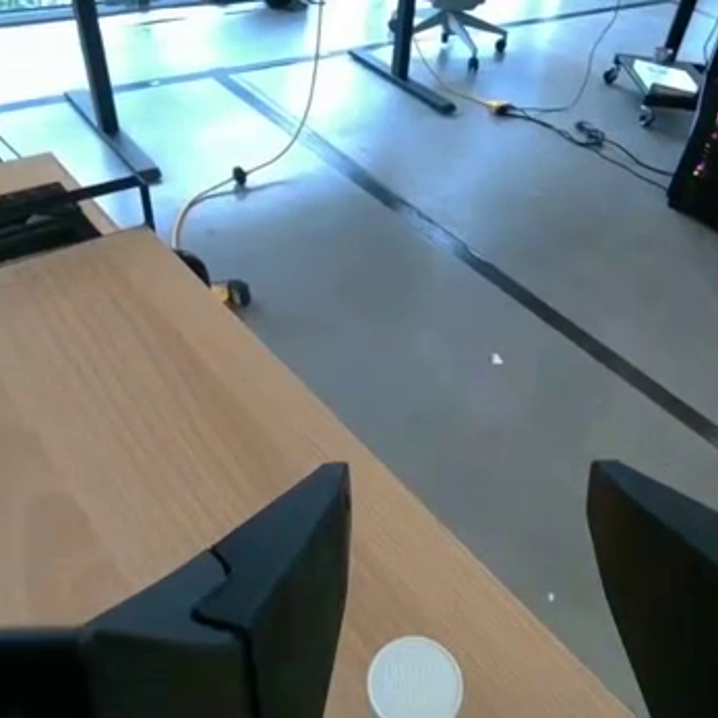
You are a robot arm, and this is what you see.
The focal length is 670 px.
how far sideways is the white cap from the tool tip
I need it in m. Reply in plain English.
My estimate is 0.011 meters left.
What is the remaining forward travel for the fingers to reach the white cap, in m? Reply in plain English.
0.045 meters more.
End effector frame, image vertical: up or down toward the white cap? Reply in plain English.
Camera frame says down.
